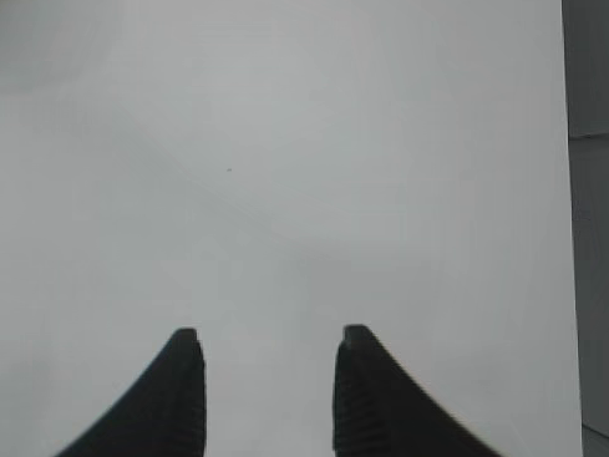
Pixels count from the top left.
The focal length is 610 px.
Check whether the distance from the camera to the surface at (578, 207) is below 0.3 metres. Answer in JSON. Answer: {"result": false}
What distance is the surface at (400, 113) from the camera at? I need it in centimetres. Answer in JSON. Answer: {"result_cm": 36.7}
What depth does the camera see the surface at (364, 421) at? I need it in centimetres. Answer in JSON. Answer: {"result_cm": 9.4}
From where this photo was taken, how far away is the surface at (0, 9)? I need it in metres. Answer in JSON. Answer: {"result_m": 0.289}
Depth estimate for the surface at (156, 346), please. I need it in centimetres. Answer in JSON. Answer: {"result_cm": 32.6}
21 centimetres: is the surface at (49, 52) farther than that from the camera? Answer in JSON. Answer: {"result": true}
